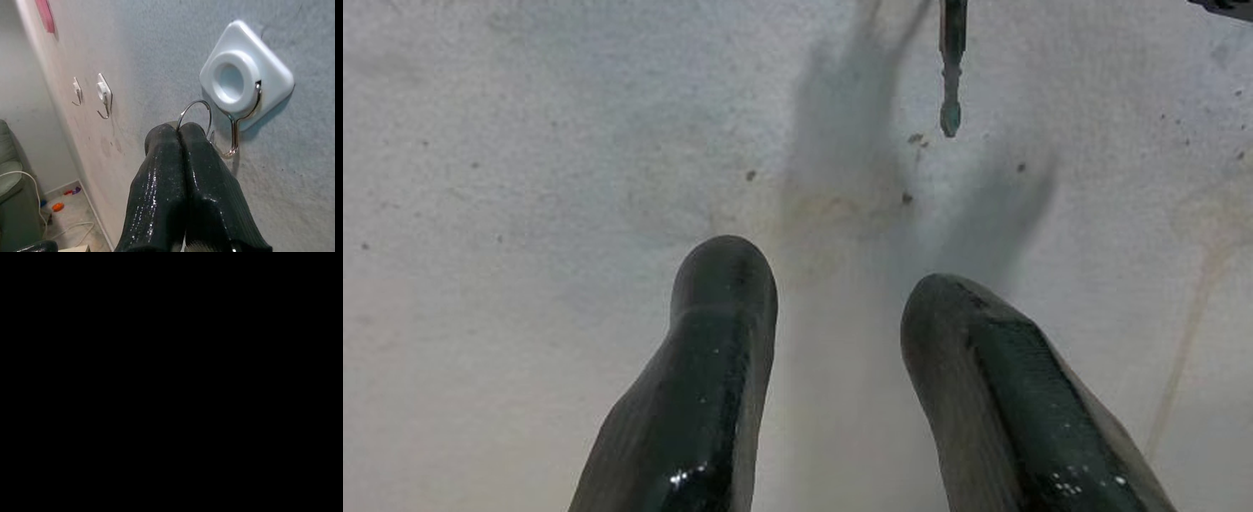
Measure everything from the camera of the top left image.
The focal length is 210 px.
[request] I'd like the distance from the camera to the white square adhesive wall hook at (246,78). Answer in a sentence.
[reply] It's 0.091 meters away.
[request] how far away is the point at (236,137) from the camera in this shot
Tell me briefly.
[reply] Depth: 0.115 meters.
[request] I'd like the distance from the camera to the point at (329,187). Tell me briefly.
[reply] Estimated at 0.084 meters.
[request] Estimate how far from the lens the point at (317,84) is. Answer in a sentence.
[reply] I'd estimate 0.076 meters.
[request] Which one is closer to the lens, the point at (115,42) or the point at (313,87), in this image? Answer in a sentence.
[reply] The point at (313,87) is the nearer one.
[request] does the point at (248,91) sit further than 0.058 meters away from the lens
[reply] Yes.
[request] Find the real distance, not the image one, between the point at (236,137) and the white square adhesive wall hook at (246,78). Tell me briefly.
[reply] About 0.036 meters, straight-line.
